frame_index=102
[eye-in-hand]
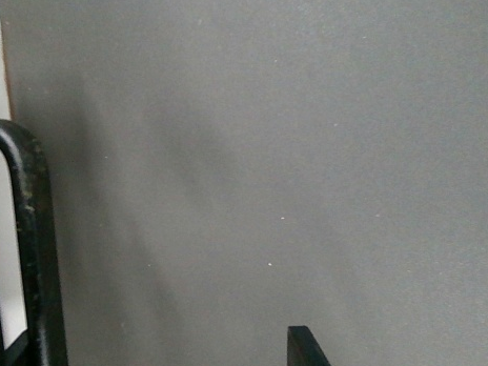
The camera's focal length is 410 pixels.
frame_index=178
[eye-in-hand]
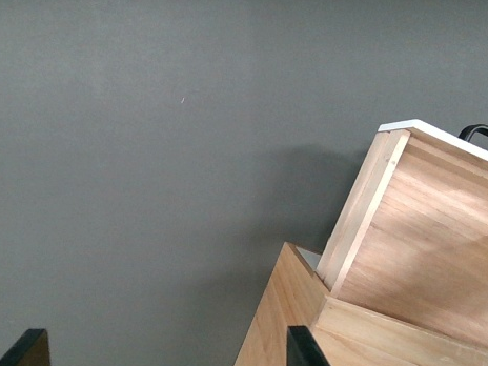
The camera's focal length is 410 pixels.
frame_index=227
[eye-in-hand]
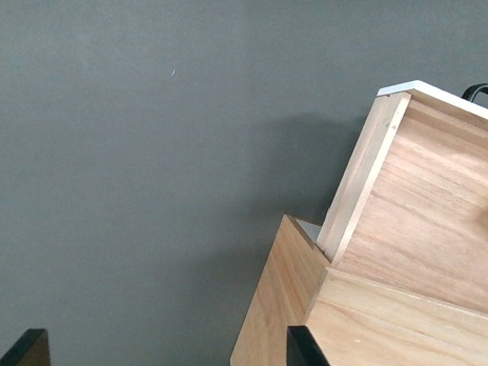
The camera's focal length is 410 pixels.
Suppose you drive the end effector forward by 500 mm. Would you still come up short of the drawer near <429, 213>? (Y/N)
N.
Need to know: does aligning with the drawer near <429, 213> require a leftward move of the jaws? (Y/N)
N.
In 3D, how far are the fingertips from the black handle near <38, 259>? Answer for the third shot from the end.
Approx. 68 mm.
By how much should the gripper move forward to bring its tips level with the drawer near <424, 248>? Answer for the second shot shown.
Approx. 327 mm.
